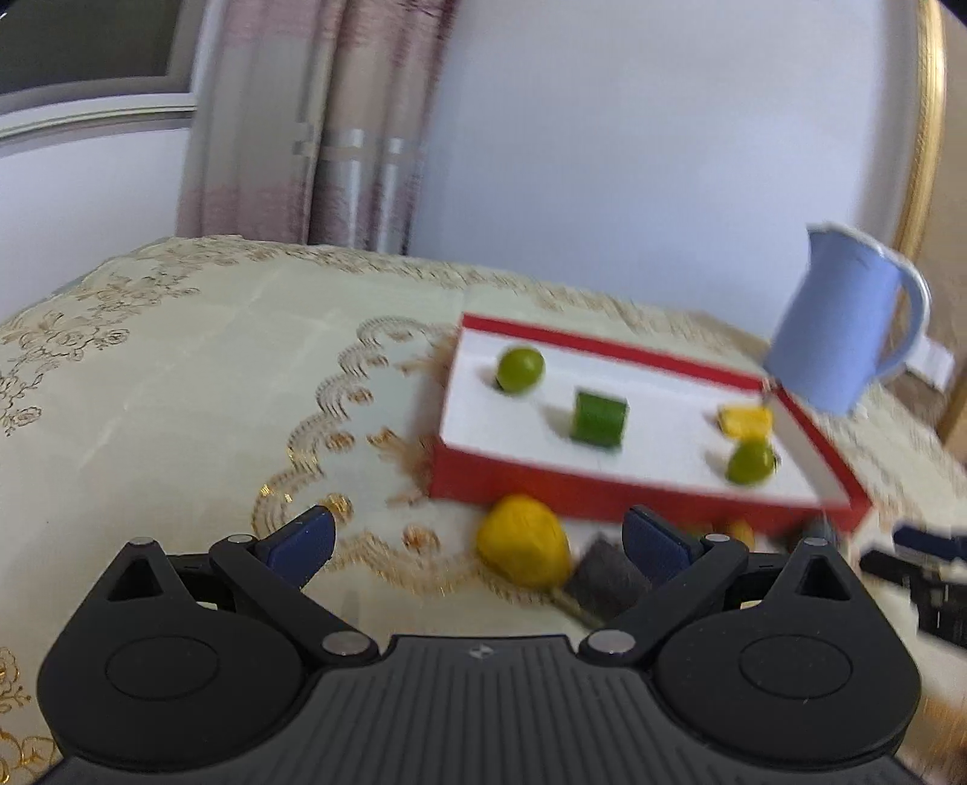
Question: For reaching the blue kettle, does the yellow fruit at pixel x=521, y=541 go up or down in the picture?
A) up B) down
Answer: A

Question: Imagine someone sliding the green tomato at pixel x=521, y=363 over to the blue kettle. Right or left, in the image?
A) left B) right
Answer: B

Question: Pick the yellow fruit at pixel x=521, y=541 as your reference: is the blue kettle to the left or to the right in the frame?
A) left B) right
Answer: B

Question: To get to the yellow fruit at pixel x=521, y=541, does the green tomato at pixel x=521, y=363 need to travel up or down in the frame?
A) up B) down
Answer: B

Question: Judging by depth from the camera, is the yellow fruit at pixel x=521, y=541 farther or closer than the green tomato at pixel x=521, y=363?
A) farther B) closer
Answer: B

